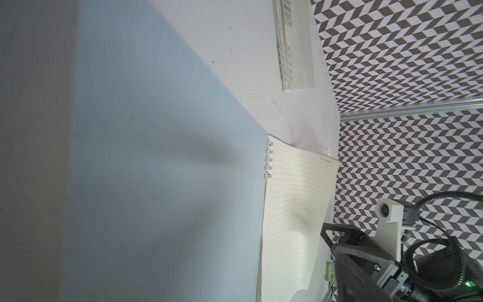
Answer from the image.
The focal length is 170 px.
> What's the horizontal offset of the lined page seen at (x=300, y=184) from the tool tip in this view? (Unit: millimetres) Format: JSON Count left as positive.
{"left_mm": -90}
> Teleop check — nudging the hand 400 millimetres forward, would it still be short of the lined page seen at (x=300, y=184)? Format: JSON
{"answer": false}
